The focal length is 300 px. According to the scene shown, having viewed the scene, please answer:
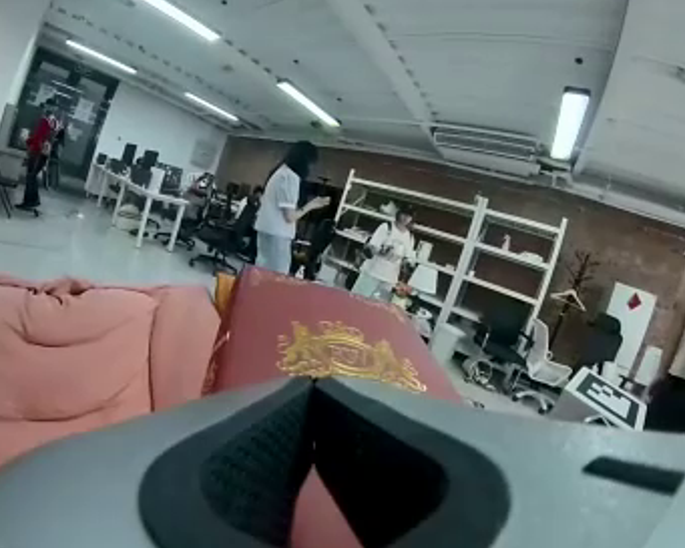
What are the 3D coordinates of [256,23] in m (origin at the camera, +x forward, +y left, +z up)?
(2.476, 0.875, 2.651)

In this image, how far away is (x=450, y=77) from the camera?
2.663m

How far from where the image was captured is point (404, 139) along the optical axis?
4.390m

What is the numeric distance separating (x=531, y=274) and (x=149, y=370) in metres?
4.018

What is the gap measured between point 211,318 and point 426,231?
12.398 feet

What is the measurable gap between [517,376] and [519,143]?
2763 mm

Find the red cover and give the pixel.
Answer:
(336,348)

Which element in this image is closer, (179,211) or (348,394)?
(348,394)

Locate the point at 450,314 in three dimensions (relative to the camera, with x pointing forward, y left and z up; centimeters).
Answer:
(387.3, -139.8, -53.2)

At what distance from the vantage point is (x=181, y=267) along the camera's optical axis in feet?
10.811

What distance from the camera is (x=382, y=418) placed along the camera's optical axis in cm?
8.8

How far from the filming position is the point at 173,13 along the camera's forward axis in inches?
72.45

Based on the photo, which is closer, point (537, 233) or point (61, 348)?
point (61, 348)

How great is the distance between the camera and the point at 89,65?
335.0cm

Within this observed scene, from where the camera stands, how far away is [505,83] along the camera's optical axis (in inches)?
95.99

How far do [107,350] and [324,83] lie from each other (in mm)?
4151

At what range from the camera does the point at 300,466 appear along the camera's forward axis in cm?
10.2

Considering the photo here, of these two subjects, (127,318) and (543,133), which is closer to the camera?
(127,318)
